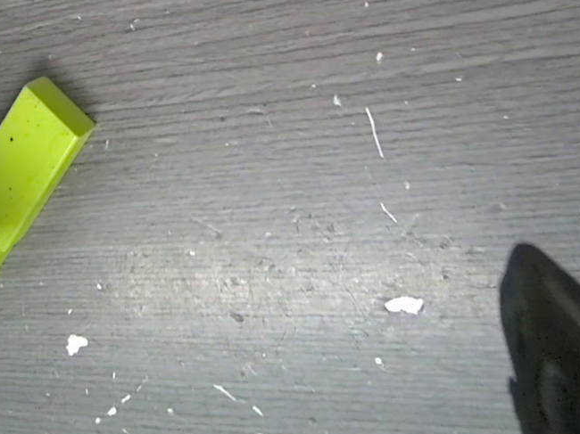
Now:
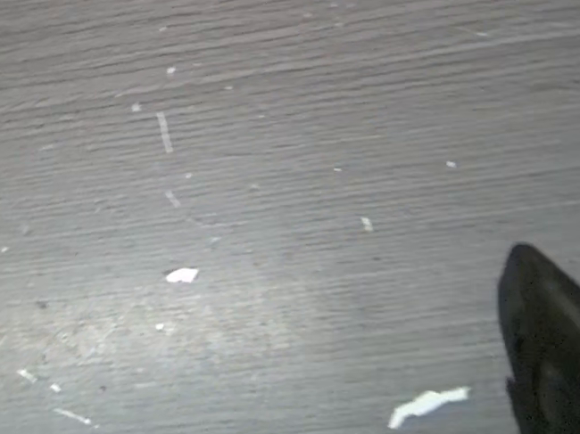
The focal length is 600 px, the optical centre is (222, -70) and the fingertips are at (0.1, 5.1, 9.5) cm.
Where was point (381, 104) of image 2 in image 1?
out of view
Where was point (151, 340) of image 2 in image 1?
[369, 374]
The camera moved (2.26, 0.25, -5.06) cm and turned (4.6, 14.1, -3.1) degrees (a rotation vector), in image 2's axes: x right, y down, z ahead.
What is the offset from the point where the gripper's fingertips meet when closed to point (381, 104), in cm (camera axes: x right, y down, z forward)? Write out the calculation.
Same point in image 1: out of view, so can't triangulate
Estimated depth ≈ 25.5 cm
Right of the camera ≈ 6.8 cm
Down from the camera ≈ 6.9 cm
Offset = (right, down, depth) − fingertips = (6.8, 6.9, 25.5) − (0.1, 5.1, 9.5) = (6.7, 1.8, 16.0) cm
Between the fingers? no
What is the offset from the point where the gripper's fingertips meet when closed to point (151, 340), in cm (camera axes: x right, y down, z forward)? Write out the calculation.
Same point in image 1: (369, 374)
Lens distortion: small
Without the rotation = (369, 374) rotated by (-4.6, -14.1, 3.1) degrees = (197, 444)
Disparity in y = 444 − 340 = 104 px
Pixels from centre = 444 − (-70) = 514 px
Depth = (focal length × move down − pixels from centre × move ahead) ÷ disparity = (600 × 0.25 − 514 × (-5.06)) ÷ 104 = (150 − (-2600.84)) ÷ 104 = 2750.84 ÷ 104 = 26.5 cm
Right of the camera ≈ -3.1 cm
Down from the camera ≈ 16.9 cm
Offset = (right, down, depth) − fingertips = (-3.1, 16.9, 26.5) − (0.1, 5.1, 9.5) = (-3.2, 11.8, 17.0) cm
Between the fingers? no
